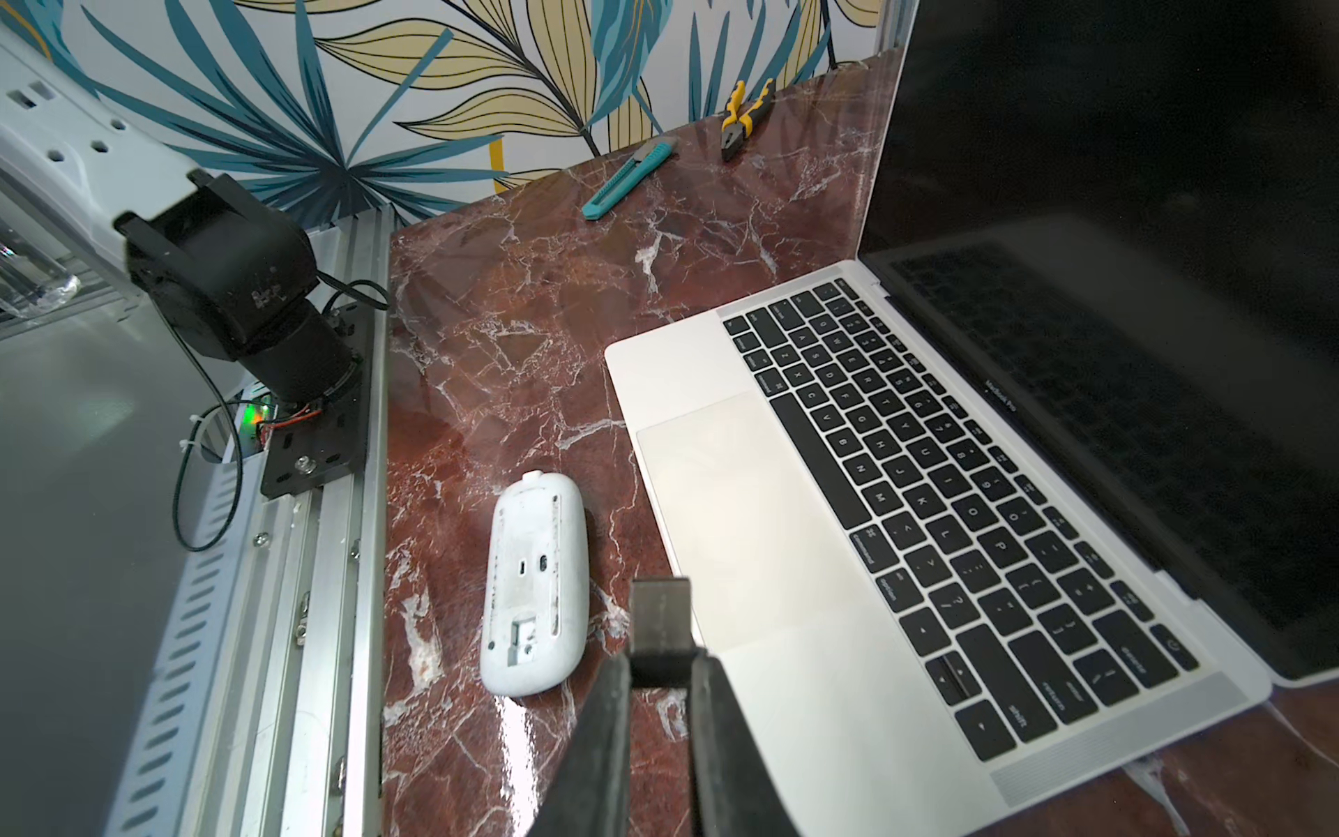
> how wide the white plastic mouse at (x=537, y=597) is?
5.4 centimeters.
